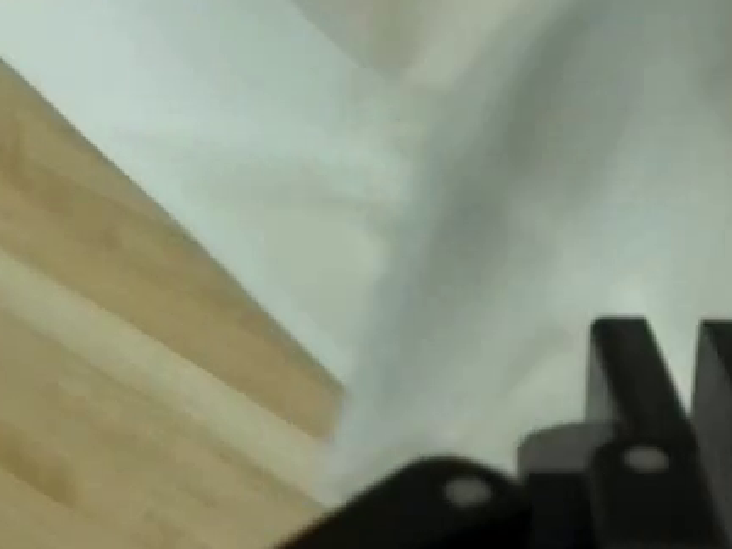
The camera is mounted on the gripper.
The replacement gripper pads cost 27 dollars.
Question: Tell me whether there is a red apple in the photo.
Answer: No, there is no red apple in the photo.

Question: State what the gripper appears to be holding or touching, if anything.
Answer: Possibly the white sheet-like material; contact is unclear

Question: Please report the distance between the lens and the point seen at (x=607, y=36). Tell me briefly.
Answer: Estimated at 24.3 cm.

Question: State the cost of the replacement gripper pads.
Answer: 27 dollars

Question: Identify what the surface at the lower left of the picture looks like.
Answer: It looks like a light brown wooden surface with visible grain.

